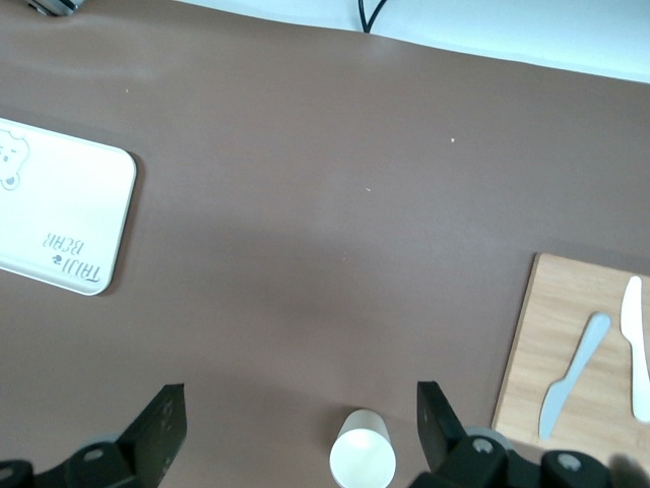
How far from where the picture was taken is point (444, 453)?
11.3 cm

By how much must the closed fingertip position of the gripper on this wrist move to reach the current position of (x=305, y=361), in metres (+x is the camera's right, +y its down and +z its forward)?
(-0.020, 0.099, 0.375)

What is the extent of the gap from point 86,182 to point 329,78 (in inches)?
15.21

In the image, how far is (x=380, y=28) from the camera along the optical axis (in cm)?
52.9

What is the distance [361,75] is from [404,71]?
58 mm

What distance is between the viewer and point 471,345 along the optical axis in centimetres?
51.1

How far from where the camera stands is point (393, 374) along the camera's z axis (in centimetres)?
52.4

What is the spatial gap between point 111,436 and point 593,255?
70.9cm

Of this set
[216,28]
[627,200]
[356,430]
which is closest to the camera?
[356,430]

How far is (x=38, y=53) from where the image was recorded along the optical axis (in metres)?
0.597

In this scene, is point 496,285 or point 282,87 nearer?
point 496,285

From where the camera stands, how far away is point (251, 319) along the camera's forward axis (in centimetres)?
54.9

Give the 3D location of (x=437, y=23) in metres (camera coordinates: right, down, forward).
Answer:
(0.146, -0.295, 0.519)

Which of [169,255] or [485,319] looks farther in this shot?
[169,255]

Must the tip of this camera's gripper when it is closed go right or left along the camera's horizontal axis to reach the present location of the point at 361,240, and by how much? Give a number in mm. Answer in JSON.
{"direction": "right", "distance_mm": 56}

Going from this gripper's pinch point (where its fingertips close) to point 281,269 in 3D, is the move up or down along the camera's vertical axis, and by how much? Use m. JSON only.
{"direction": "up", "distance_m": 0.026}

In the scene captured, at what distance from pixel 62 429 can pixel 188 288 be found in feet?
0.965

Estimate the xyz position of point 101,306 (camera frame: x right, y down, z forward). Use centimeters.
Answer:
(-33.6, 9.0, 57.9)

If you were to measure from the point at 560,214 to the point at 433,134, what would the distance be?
0.626 feet

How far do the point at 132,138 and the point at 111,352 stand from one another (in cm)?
31.7

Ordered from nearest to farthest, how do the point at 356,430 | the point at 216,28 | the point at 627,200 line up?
the point at 356,430
the point at 627,200
the point at 216,28

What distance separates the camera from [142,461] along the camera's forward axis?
11.5 centimetres

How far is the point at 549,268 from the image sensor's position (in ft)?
1.605

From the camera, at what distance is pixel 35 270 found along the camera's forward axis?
0.591 meters

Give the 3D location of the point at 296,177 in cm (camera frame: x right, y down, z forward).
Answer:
(-4.3, -9.4, 54.2)

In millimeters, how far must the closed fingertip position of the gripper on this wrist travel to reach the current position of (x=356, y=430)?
334
